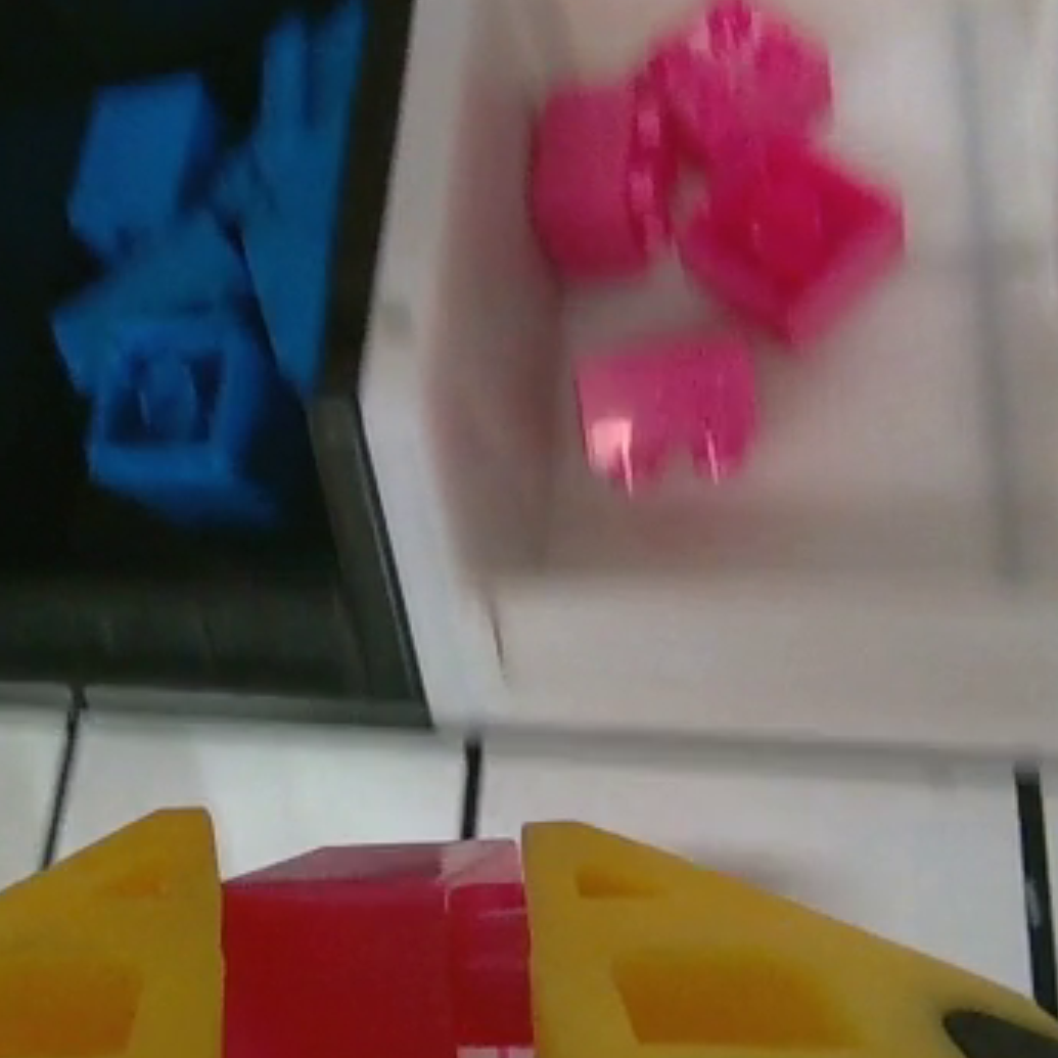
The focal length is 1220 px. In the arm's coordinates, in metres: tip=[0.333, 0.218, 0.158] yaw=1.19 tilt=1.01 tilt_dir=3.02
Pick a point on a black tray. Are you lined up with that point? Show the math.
Black tray: at (164, 651)
Going straight down, the gripper lands at: (375, 889)
Offset right in the image ≈ -0.089 m
Offset up in the image ≈ 0.064 m
Image right, in the arm's axes = (cos(yaw), sin(yaw)) = (cos(1.19), sin(1.19)) = (0.372, 0.928)
Image up, in the arm's axes = (-sin(yaw), cos(yaw)) = (-0.928, 0.372)
Move = offset right · image right + offset up · image up = -0.089 · (0.372, 0.928) + 0.064 · (-0.928, 0.372) = (-0.092, -0.059) m
Target = tip + move = (0.333, 0.218) + (-0.092, -0.059) = (0.241, 0.159) m
Distance to move = √((-0.092)² + (-0.059)²) = 0.109 m
Lined up (within 0.02 m)? 0.109 ≥ 0.02, so no
